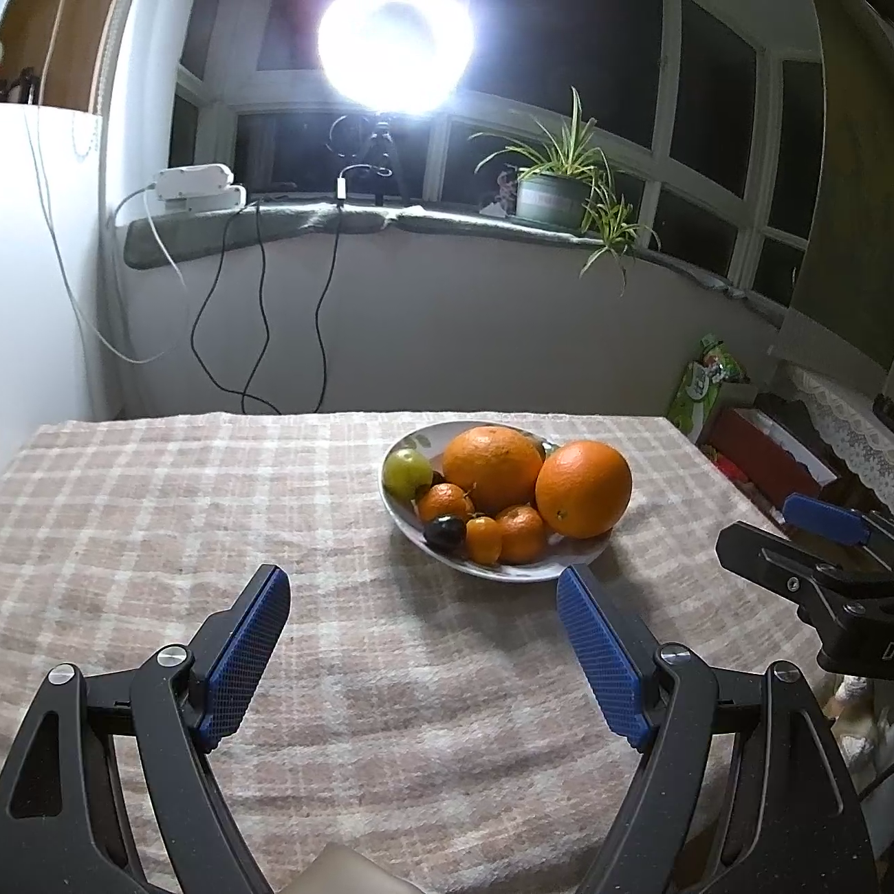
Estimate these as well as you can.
Question: How wide should I open the fingers to get around the green fruit seen at x=406, y=470? Measure in m. Just the number.
Answer: 0.033

Question: Okay, the green fruit seen at x=406, y=470 versus the checked beige cloth seen at x=422, y=724: which one's closer to the camera?
Answer: checked beige cloth

